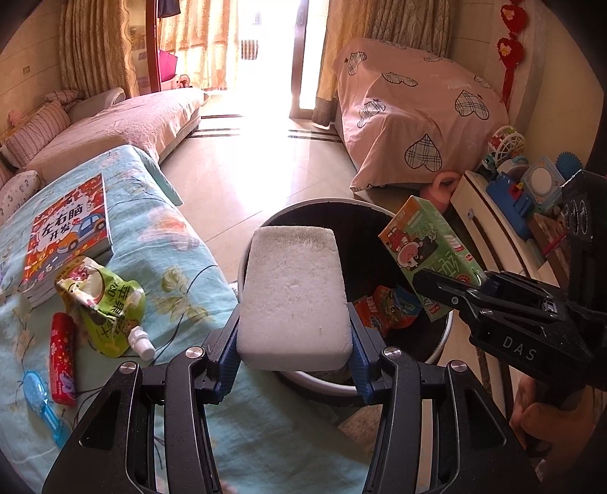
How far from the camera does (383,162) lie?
93.9 centimetres

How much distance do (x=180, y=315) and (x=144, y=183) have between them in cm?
25.1

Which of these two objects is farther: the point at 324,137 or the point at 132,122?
the point at 324,137

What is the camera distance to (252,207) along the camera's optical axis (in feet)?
3.43

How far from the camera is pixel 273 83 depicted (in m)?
2.53

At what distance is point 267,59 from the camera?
2325 millimetres

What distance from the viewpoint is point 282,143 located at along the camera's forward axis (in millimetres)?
1521

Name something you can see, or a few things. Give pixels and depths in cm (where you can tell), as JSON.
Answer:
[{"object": "black trash bin", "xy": [442, 342], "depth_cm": 15.3}, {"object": "white foam block", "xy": [294, 292], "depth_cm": 10.5}, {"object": "red tube", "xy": [63, 357]}, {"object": "green drink pouch", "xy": [106, 304], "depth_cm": 16.0}, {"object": "blue brush", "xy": [41, 407]}, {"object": "book", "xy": [68, 236]}]

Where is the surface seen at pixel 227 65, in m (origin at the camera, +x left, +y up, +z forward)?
(0.893, 2.511, 2.391)

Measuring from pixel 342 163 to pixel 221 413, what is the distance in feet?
4.76

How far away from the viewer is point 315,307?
10.0 cm

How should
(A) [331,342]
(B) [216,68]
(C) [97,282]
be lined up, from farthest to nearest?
(B) [216,68], (C) [97,282], (A) [331,342]

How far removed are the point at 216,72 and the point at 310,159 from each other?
2486mm

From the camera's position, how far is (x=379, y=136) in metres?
0.88

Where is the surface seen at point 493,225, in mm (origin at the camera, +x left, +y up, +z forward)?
(-825, 96, 693)

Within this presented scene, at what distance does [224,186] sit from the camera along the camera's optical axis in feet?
3.76

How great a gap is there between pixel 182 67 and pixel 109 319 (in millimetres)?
3693

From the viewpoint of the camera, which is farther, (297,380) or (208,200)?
(208,200)
